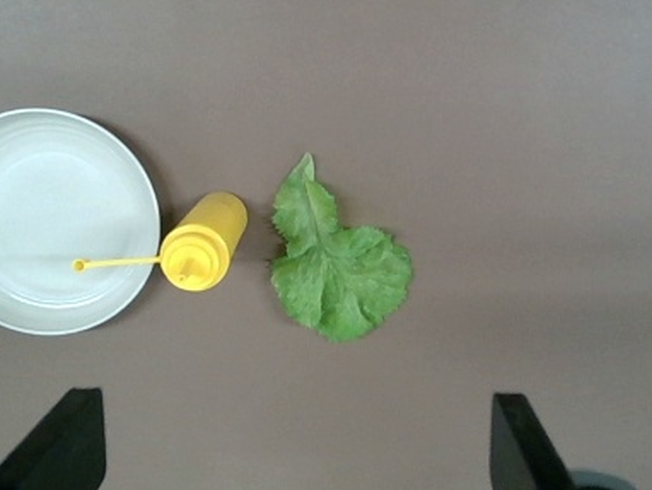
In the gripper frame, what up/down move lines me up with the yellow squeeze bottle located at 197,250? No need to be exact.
down 3 centimeters
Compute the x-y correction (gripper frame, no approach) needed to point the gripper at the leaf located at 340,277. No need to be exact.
right 1 centimeter / down 9 centimeters
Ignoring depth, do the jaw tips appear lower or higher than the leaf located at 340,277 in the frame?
lower
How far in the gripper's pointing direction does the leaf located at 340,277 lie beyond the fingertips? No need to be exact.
~42 centimeters
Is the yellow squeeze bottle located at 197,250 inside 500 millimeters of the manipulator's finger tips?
yes
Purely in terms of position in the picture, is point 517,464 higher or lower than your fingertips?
lower
